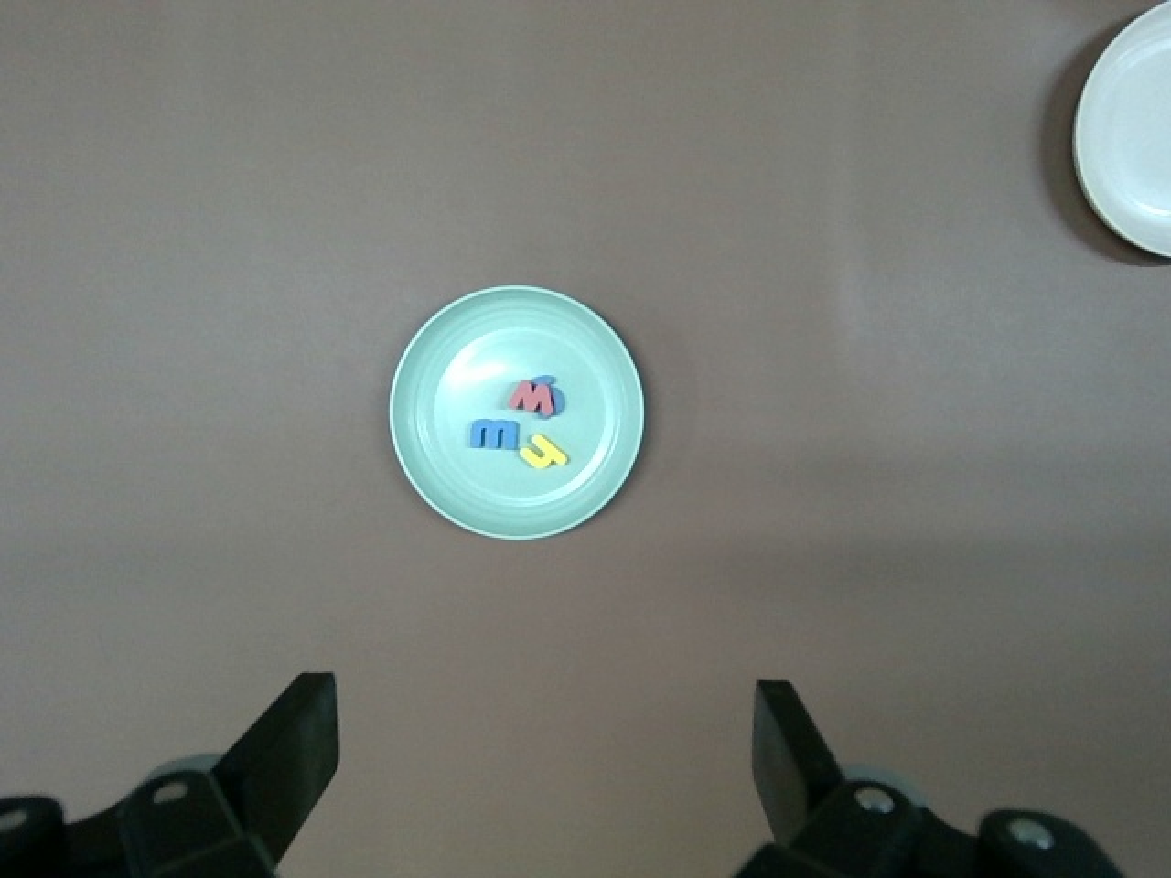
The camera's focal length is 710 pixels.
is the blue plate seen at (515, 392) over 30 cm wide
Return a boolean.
false
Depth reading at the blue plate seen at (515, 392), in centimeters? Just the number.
57.3
